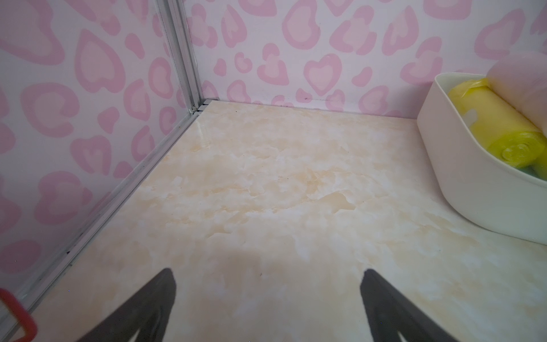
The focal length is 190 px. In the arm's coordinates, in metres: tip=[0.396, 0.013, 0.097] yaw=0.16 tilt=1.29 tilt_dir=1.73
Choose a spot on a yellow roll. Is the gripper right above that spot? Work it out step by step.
Yellow roll: at (491, 127)
Going straight down, the gripper lands at: (267, 323)
Error right in the picture ≈ 0.245 m
Error up in the picture ≈ 0.147 m
Picture right, in the arm's axes = (cos(yaw), sin(yaw)) = (cos(0.16), sin(0.16)) = (0.987, 0.159)
Picture up, in the arm's axes = (-sin(yaw), cos(yaw)) = (-0.159, 0.987)
Move = error right × picture right + error up × picture up = 0.245 × (0.987, 0.159) + 0.147 × (-0.159, 0.987) = (0.218, 0.184) m
Goal = tip + move = (0.396, 0.013) + (0.218, 0.184) = (0.614, 0.197) m
Distance to move = √(0.218² + 0.184²) = 0.285 m
Lined up (within 0.02 m)? 0.285 ≥ 0.02, so no
